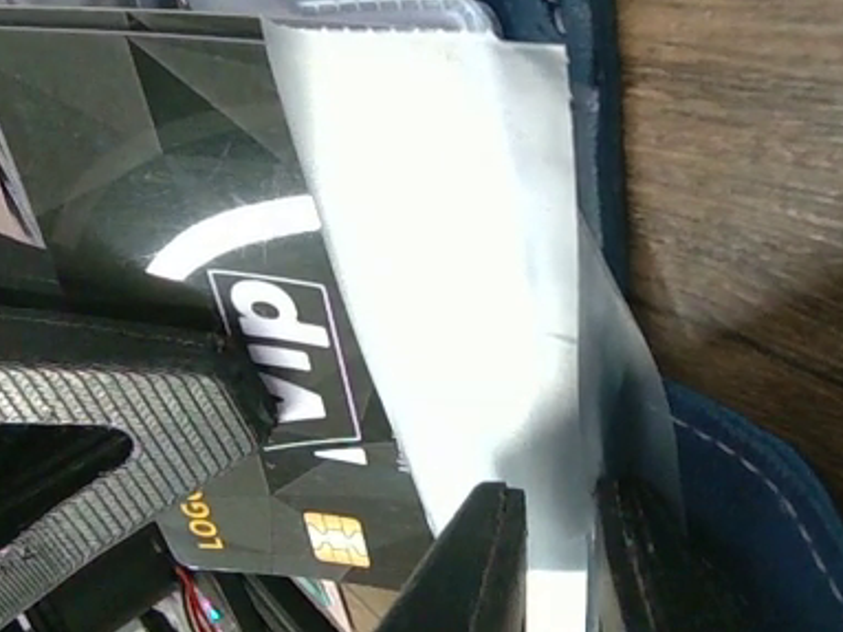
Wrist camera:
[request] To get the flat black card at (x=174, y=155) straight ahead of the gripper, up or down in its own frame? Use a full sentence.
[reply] In the gripper frame, pointing straight at the flat black card at (x=174, y=155) requires the gripper to move up.
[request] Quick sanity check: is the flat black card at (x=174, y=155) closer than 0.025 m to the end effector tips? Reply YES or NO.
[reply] NO
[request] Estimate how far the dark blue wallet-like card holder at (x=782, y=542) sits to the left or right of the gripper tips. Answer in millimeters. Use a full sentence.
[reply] The lateral offset of the dark blue wallet-like card holder at (x=782, y=542) from the gripper fingertips is 19 mm to the right.
